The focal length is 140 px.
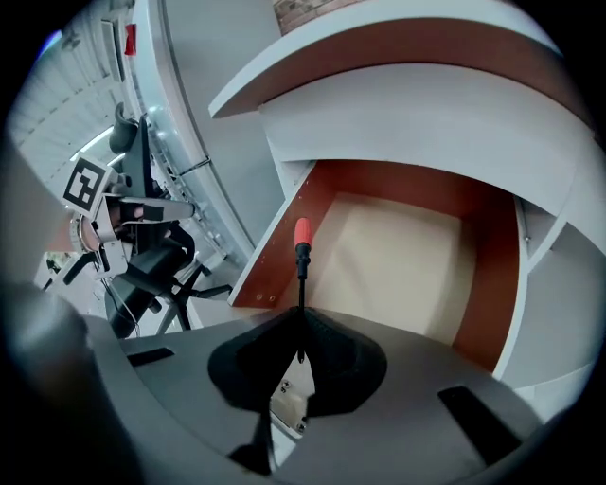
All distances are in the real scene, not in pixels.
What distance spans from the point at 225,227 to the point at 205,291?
18.23 inches

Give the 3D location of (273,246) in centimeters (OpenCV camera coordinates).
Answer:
(-4.2, 1.0, 20.4)

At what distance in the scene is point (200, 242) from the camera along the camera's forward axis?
127.2 cm

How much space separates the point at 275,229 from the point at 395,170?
203mm

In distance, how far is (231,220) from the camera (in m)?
0.471

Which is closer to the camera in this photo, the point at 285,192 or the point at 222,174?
the point at 285,192

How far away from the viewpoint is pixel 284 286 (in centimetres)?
25.2

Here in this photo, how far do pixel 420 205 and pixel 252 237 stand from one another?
55.1 cm

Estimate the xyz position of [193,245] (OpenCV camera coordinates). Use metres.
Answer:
(-0.568, 0.031, 0.642)

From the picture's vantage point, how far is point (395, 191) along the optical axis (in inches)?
8.43

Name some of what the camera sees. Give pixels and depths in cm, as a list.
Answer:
- screwdriver (301,275): 11.7 cm
- drawer (285,247): 22.3 cm

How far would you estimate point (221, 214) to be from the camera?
0.433 meters

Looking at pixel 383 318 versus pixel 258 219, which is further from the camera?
pixel 258 219

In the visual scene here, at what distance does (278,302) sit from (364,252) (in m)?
0.175

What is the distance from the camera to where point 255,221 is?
1.830 feet

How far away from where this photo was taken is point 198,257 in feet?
3.732

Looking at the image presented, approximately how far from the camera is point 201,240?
129.5 cm

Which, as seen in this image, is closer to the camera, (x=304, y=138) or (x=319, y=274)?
(x=304, y=138)
